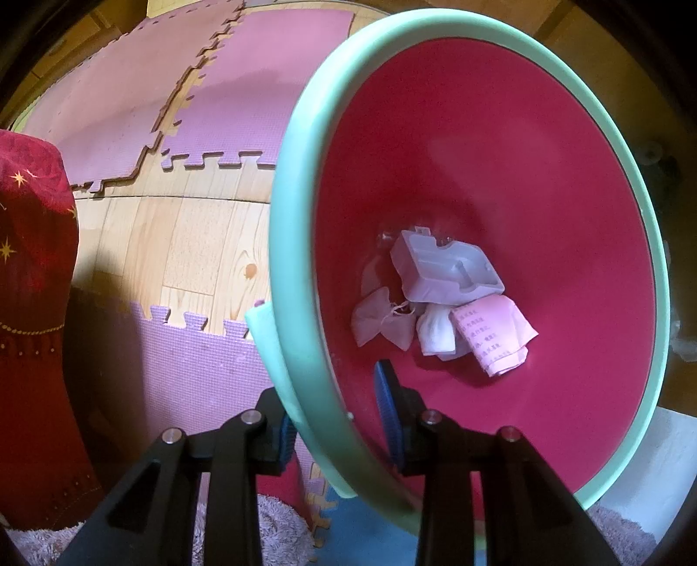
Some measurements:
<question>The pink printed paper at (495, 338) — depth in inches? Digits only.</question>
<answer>8.5</answer>
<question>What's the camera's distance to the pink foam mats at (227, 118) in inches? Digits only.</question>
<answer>12.0</answer>
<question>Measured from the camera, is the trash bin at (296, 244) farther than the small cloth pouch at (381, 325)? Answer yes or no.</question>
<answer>no</answer>
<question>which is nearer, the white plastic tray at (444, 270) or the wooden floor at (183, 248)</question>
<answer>white plastic tray</answer>
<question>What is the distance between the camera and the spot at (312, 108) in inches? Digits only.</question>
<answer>2.2</answer>
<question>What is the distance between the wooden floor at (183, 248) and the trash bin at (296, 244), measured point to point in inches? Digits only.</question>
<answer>12.5</answer>
